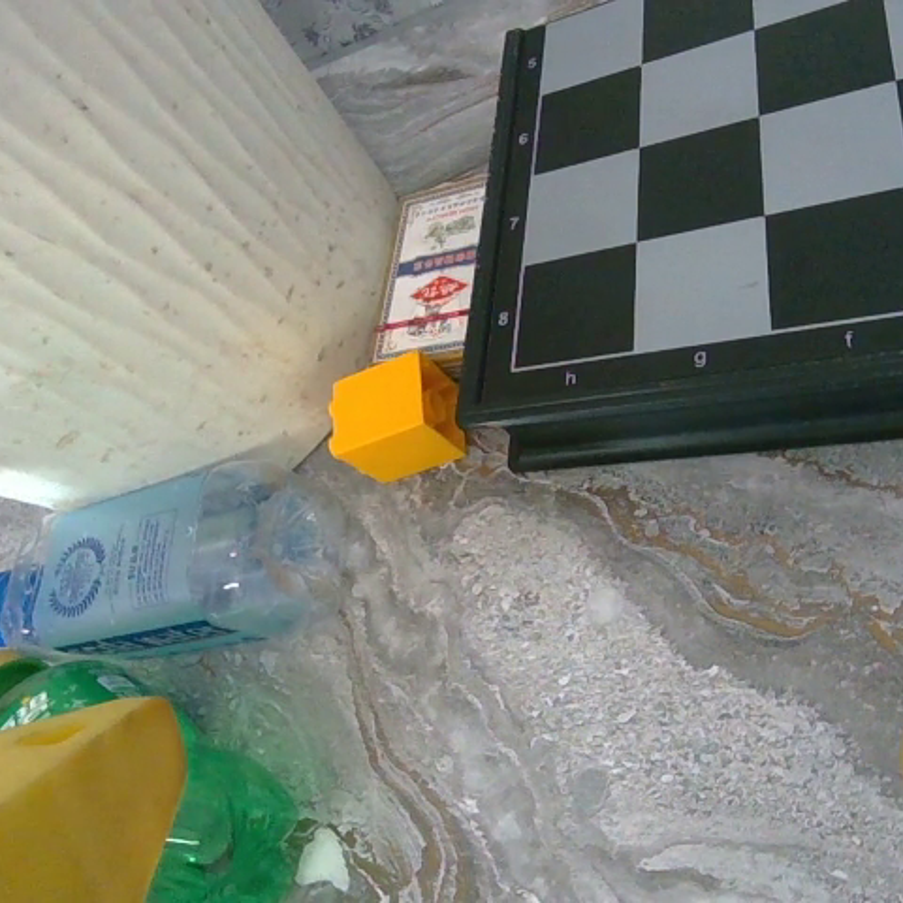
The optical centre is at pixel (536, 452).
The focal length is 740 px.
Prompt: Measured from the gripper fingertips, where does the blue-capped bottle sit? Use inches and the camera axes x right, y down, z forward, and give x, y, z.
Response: (-4.3, 0.0, 5.7)

